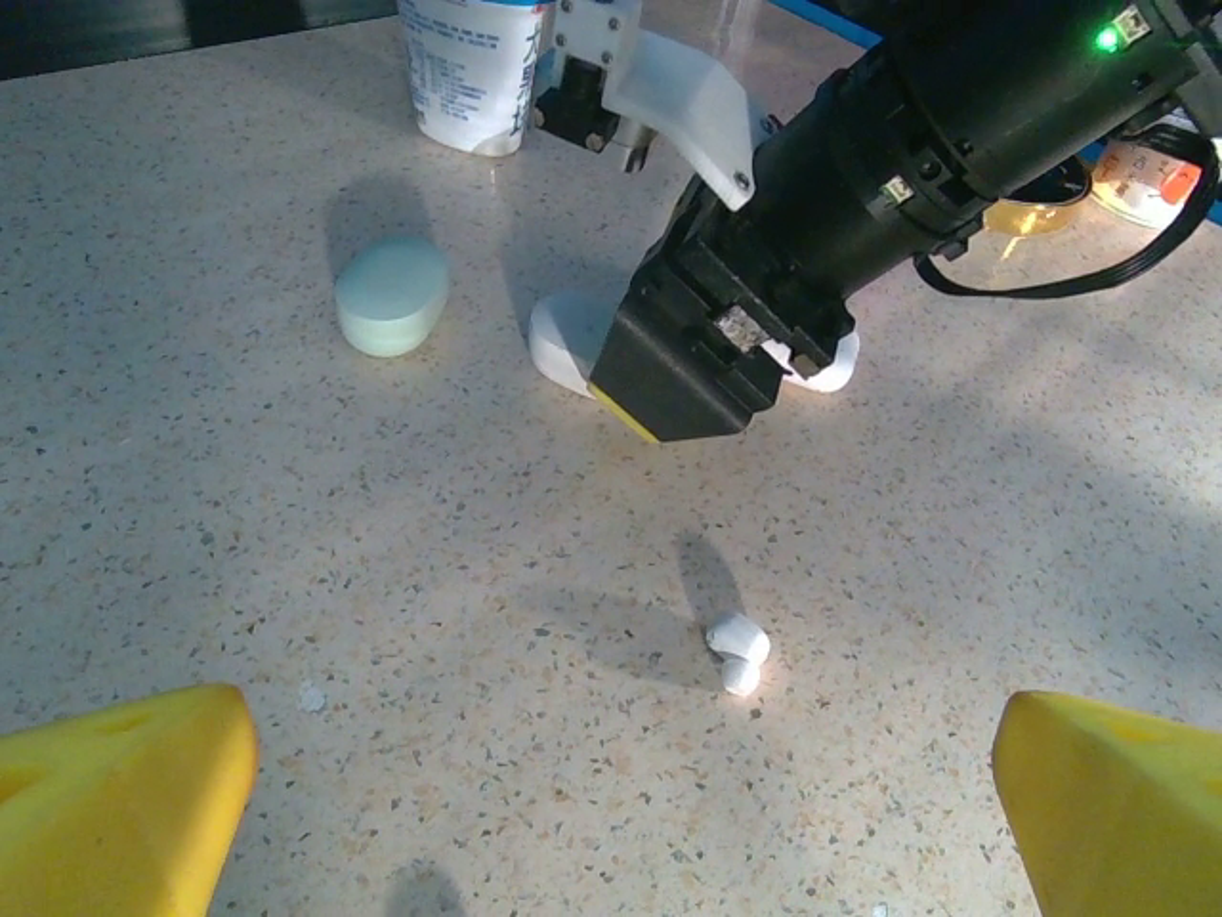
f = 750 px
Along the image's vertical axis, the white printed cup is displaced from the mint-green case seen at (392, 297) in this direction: up.
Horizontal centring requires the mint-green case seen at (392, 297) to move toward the right.
